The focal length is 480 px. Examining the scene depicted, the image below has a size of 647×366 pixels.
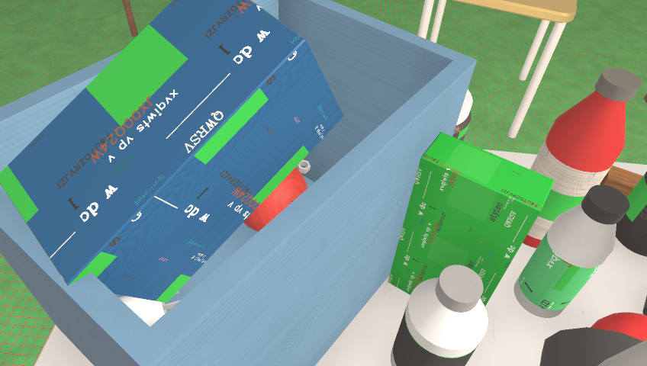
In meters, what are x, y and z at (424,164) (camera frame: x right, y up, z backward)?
(0.075, 0.014, -0.354)

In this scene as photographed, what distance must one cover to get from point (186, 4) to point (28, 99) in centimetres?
13.2

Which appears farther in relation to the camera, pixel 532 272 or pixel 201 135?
pixel 532 272

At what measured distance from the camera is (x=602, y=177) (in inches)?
17.33

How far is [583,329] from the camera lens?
294 millimetres

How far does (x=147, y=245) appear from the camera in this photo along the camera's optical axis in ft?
0.775

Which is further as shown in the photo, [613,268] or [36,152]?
[613,268]

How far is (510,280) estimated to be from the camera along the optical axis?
485mm

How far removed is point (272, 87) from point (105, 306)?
0.123 metres

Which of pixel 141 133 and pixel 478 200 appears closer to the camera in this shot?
pixel 141 133

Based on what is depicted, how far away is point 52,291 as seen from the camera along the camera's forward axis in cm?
25.4

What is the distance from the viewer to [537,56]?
6.707 ft

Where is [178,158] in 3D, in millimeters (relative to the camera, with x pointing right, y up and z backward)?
(-66, 11, -219)

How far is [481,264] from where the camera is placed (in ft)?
1.259

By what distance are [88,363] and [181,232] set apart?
241 mm

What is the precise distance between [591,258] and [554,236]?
0.032 m

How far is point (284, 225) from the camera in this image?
0.242m
